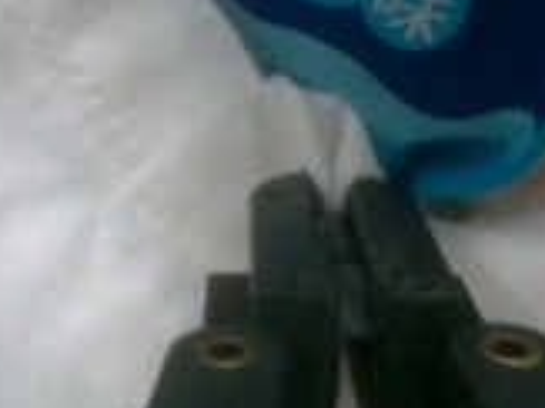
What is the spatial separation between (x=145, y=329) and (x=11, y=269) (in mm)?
26

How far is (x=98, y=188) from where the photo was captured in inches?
5.16

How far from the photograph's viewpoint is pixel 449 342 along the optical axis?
0.244 feet

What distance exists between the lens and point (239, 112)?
0.421 feet

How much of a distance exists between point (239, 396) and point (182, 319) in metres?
0.058

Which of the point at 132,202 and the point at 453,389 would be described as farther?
the point at 132,202

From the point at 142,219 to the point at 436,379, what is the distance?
2.70 inches

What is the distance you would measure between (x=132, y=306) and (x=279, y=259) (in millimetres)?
47

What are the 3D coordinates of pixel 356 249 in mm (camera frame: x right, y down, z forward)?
(11, 6, 93)

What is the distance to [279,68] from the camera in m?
0.129

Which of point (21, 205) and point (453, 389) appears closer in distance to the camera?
point (453, 389)

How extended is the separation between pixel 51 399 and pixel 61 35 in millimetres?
63

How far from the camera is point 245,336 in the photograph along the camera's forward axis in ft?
0.243

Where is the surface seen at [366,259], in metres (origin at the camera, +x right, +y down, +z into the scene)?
(0.011, 0.007, 0.088)

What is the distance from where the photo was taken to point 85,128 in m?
0.131

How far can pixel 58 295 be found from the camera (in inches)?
4.95

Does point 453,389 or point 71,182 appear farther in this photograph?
point 71,182

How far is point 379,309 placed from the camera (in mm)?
80

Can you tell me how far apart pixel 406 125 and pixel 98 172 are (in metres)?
0.055

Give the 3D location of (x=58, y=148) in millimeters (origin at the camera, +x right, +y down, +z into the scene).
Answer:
(-39, -10, 131)

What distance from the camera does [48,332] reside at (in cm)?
12.4
